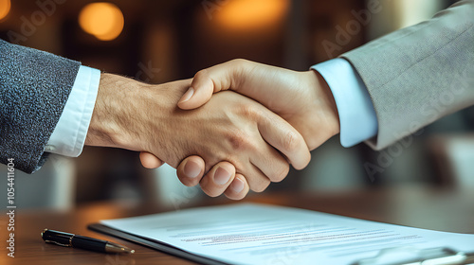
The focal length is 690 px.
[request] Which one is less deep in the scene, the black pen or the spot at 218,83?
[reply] the black pen
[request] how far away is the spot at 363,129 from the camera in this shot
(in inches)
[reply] 46.6 inches
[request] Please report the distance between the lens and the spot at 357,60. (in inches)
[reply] 44.5 inches
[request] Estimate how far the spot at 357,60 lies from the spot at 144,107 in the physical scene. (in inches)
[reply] 14.0 inches
